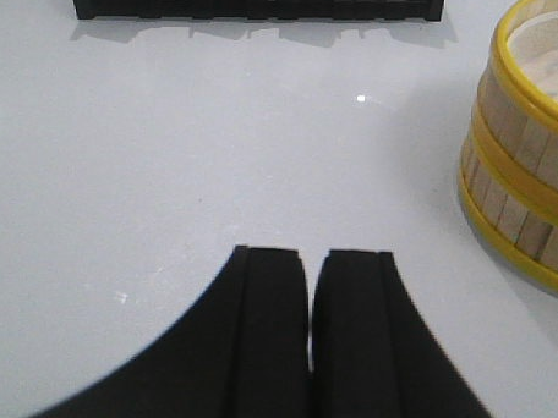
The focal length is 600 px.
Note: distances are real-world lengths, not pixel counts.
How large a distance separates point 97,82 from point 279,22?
8.23 inches

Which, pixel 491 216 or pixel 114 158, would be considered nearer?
pixel 491 216

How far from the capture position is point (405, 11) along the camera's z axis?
25.57 inches

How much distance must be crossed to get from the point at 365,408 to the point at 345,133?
1.500ft

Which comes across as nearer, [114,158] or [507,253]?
[507,253]

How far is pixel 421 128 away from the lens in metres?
0.525

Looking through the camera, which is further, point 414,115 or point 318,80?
point 318,80

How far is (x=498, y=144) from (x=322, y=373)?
0.338 m

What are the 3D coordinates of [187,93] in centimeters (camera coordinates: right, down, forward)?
(-8.6, -10.9, 56.6)

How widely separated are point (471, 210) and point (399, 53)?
0.239 m

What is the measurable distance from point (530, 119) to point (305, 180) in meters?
0.188

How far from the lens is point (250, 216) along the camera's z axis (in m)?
0.455

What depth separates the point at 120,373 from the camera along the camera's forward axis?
7.9 cm

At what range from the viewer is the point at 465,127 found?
1.724 ft

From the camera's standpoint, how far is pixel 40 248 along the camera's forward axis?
43.8 centimetres

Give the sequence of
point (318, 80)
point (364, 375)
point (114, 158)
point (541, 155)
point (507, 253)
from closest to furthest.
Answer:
point (364, 375) < point (541, 155) < point (507, 253) < point (114, 158) < point (318, 80)

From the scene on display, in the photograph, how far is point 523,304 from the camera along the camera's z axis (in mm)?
397

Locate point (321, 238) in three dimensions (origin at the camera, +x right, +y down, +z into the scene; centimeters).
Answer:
(3.1, 2.2, 44.0)

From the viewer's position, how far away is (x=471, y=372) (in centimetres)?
36.6

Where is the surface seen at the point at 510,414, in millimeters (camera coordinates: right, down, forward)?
(132, 116, 347)

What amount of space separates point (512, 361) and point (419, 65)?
328 millimetres

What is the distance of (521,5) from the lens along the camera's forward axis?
38.2 cm

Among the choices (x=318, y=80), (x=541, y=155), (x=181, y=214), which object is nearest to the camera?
(x=541, y=155)
